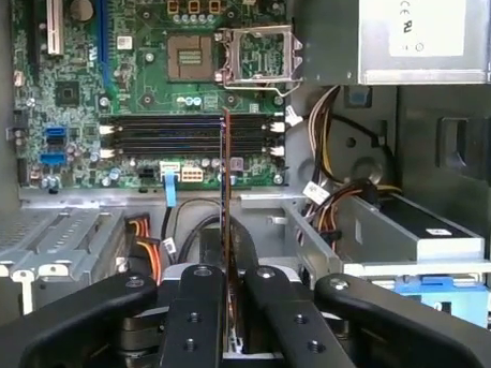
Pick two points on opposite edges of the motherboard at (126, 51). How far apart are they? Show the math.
Real size ~ 24.4 cm
Endpoints: (12, 52), (292, 50)
Size in the image = sqrt((292 - 12)**2 + (52 - 50)**2) = 280 px
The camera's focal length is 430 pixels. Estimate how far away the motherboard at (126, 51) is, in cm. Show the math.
Depth = focal length * real size / size in the image = 430 * 24.4 / 280 = 37.5 cm
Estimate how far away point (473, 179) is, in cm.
26.4
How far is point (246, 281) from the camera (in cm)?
11.7
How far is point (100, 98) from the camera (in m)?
0.380
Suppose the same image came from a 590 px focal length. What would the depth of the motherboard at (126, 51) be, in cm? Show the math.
Depth = focal length * real size / size in the image = 590 * 24.4 / 280 = 51.4 cm
